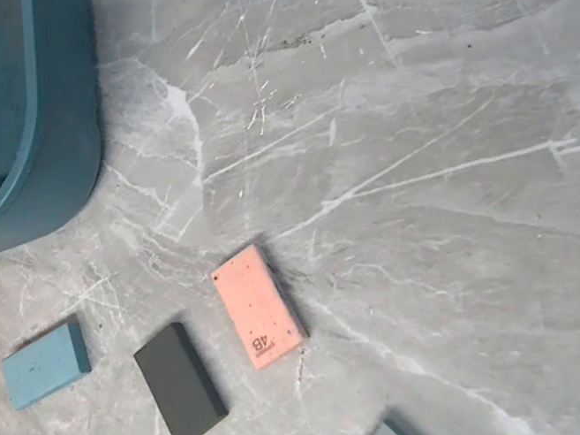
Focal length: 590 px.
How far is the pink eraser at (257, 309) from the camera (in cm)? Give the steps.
True span ≈ 4.4 cm
Edges: (231, 259), (281, 355)
Span in the image = √((281 - 231)² + (355 - 259)²) = 108 px
Distance = focal length × true span / span in the image = 590 × 4.4 / 108 = 24.0 cm
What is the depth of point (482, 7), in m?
0.248
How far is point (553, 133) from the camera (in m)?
0.229
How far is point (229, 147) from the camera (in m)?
0.284
